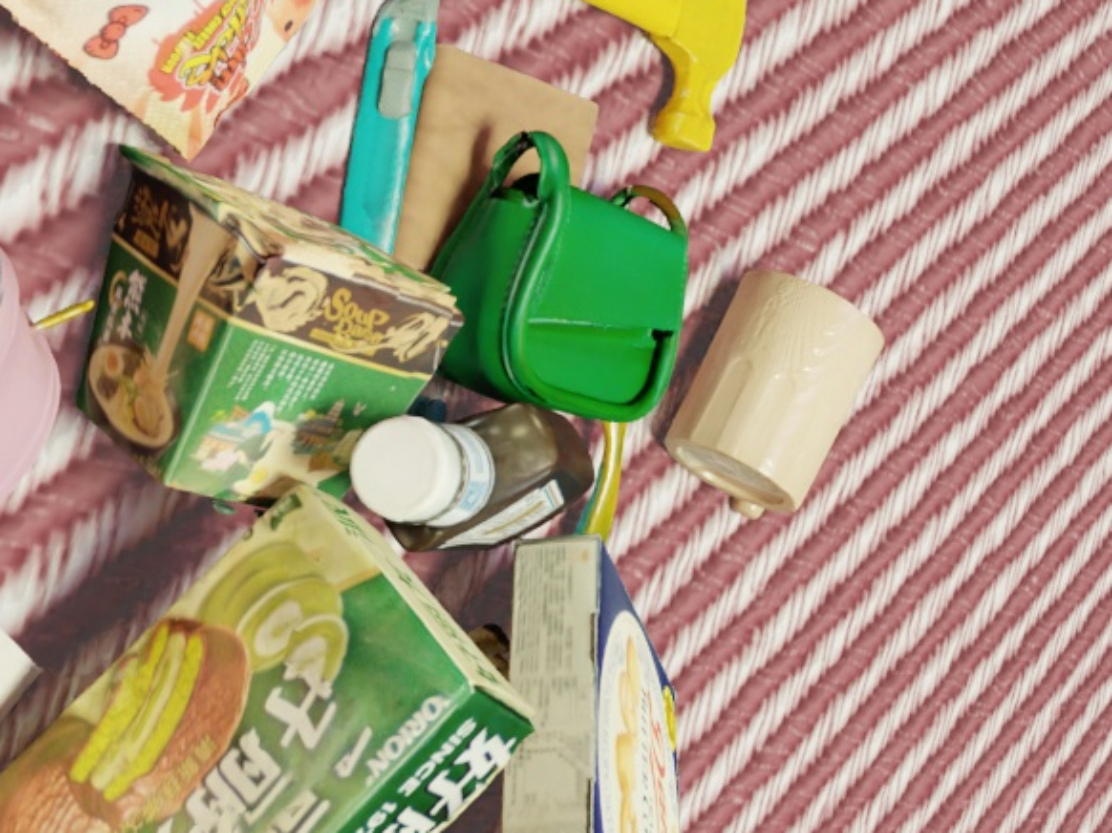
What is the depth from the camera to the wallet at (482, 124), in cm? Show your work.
Opposite edges: (482, 59), (424, 272)
True span across the line of sight ≈ 10.2 cm
Apparent span = sqrt((482 - 424)^2 + (272 - 59)^2) = 221 px
Focal length ≈ 1750 px
Distance from the camera = focal length * true span / apparent span = 1750 * 10.2 / 221 = 80.8 cm
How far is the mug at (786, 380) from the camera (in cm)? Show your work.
Opposite edges: (837, 294), (731, 506)
True span across the line of sight ≈ 12.9 cm
Apparent span = sqrt((837 - 731)^2 + (506 - 294)^2) = 237 px
Distance from the camera = focal length * true span / apparent span = 1750 * 12.9 / 237 = 95.3 cm
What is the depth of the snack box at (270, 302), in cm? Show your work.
Opposite edges: (108, 238), (436, 371)
True span across the line of sight ≈ 13.7 cm
Apparent span = sqrt((436 - 108)^2 + (371 - 238)^2) = 354 px
Distance from the camera = focal length * true span / apparent span = 1750 * 13.7 / 354 = 67.7 cm
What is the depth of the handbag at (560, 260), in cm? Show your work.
Opposite edges: (551, 135), (552, 410)
True span across the line of sight ≈ 12.7 cm
Apparent span = sqrt((552 - 551)^2 + (410 - 135)^2) = 275 px
Distance from the camera = focal length * true span / apparent span = 1750 * 12.7 / 275 = 80.8 cm
